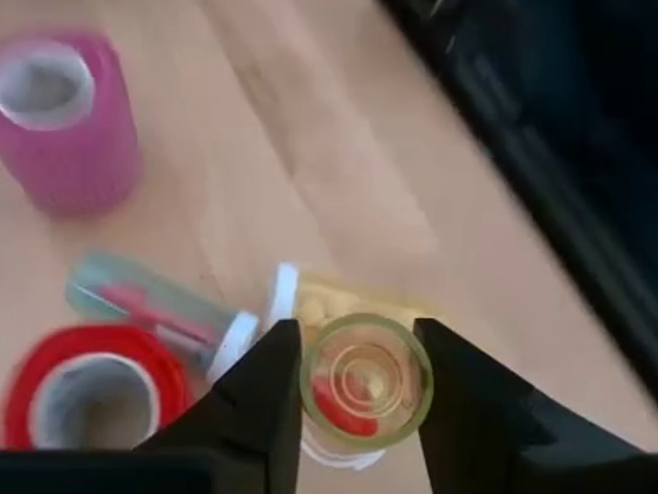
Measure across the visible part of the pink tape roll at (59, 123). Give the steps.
Real size ≈ 6.5 cm
Opposite edges: (34, 34), (74, 212)
Size in pixels = √((74 - 34)² + (212 - 34)²) = 182 px
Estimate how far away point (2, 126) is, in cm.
16.9
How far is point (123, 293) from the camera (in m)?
0.20
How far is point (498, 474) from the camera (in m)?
0.06
